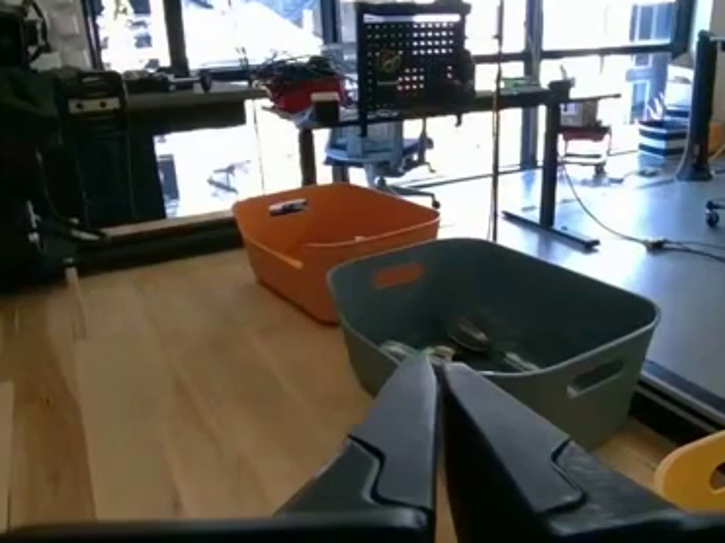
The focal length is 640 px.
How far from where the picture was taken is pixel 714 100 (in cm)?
430.5

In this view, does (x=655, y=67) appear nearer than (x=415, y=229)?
No

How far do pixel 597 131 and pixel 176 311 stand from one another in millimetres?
4033

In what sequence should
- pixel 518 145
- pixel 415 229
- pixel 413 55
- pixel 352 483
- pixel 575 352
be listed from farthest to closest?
pixel 518 145, pixel 413 55, pixel 415 229, pixel 575 352, pixel 352 483

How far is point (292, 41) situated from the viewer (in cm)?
361.3

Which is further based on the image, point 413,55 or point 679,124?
point 679,124

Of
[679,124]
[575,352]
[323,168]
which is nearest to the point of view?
[575,352]

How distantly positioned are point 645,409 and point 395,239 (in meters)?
0.243

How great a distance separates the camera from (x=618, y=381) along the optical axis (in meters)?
0.346

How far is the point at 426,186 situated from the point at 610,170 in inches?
58.58

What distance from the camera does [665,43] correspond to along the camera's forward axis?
4.720 m

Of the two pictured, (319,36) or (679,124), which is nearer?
(319,36)

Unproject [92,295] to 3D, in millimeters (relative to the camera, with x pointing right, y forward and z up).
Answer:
(-273, 655, -25)

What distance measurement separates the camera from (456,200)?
3774mm

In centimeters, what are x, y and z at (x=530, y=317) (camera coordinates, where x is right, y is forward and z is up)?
(12.7, 47.4, -3.5)

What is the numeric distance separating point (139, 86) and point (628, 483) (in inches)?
47.50

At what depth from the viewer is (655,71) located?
4769 mm

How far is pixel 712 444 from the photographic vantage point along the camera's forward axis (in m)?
0.252

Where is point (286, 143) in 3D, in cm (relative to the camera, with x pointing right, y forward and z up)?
(-37.4, 318.3, 63.6)

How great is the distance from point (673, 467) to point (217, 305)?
0.454m

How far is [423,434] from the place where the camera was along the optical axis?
74mm

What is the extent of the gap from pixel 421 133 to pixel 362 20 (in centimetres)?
133.6

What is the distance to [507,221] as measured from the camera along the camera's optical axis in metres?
3.656
